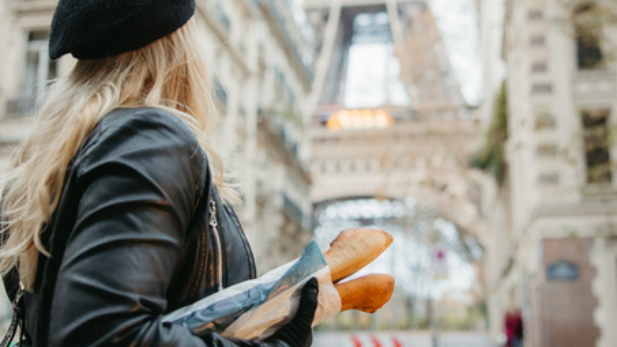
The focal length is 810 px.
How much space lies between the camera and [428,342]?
3383cm

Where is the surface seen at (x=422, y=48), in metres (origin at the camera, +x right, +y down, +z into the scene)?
(4.74, -5.19, 33.07)

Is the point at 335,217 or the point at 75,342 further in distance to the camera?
the point at 335,217

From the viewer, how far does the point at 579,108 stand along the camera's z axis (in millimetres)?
20734

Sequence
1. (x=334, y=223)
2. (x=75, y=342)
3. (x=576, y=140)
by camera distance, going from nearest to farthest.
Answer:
1. (x=75, y=342)
2. (x=576, y=140)
3. (x=334, y=223)

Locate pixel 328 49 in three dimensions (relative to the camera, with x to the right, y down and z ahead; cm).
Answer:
(142, -860, 5548)

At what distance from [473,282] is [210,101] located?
72381 millimetres

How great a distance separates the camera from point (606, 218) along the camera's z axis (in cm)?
2009

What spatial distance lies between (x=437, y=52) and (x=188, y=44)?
3654 centimetres

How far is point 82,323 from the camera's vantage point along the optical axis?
1251mm

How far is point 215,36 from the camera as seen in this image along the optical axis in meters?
25.7

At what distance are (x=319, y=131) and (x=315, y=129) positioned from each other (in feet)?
0.90

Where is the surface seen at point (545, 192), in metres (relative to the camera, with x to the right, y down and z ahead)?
(6.05, 0.48, 20.56)

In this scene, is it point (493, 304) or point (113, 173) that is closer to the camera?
point (113, 173)

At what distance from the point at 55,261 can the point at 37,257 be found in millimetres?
115

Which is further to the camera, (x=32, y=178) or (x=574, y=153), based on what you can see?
(x=574, y=153)

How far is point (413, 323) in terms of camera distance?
188ft

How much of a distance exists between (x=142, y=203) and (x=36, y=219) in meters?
0.34

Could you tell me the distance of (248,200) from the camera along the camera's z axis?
102 ft

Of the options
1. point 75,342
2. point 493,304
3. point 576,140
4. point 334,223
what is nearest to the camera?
point 75,342

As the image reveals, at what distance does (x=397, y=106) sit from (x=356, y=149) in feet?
14.4

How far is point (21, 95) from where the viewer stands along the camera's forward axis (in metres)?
19.5

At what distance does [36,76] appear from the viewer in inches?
790
